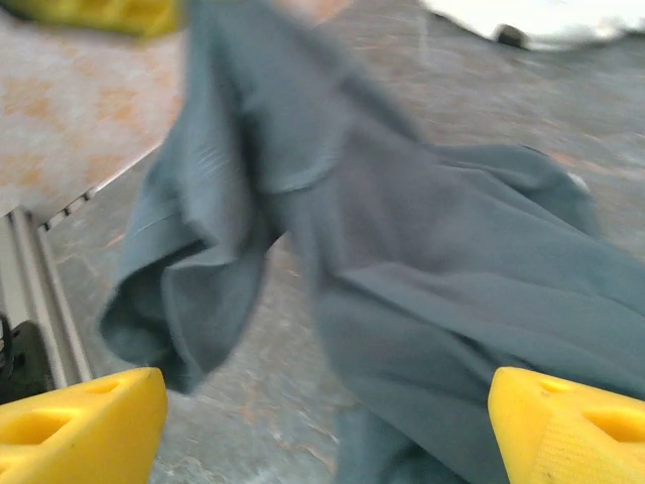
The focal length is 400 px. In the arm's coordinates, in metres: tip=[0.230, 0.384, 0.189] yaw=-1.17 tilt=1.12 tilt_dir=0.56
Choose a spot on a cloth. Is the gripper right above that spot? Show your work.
Cloth: pixel (456, 262)
Going straight down, the gripper lands at: (414, 467)
Offset right in the picture: about 0.043 m
Offset up in the picture: about 0.109 m
Picture right, in the arm's axes = (cos(yaw), sin(yaw)) = (cos(-1.17), sin(-1.17)) = (0.390, -0.921)
Picture up, in the arm's axes = (-sin(yaw), cos(yaw)) = (0.921, 0.390)
Move = offset right * picture right + offset up * picture up = 0.043 * (0.390, -0.921) + 0.109 * (0.921, 0.390) = (0.117, 0.003) m
Goal = tip + move = (0.230, 0.384) + (0.117, 0.003) = (0.347, 0.387) m
Distance to move = sqrt(0.117^2 + 0.003^2) = 0.117 m
Lined up (within 0.02 m)? 0.117 >= 0.02, so no
